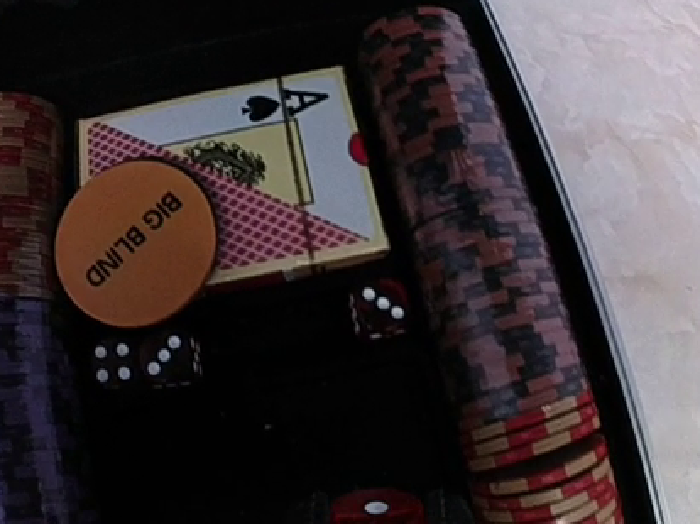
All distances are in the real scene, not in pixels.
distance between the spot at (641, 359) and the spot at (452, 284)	87 mm
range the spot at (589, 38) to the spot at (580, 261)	122 mm
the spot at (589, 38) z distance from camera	231 mm
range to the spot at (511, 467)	140 mm
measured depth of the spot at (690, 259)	201 mm
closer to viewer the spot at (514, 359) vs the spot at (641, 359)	the spot at (514, 359)
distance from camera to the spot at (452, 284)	155 mm
